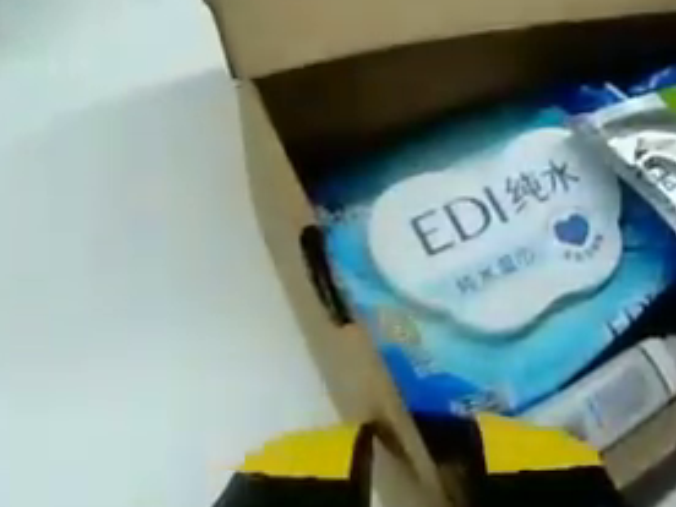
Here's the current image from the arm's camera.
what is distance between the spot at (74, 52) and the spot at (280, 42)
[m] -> 0.231
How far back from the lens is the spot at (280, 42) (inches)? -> 6.5
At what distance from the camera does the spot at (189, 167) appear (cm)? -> 25.6
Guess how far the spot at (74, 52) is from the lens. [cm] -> 30.9
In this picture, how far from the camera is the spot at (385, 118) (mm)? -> 201
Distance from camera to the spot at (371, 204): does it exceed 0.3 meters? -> No
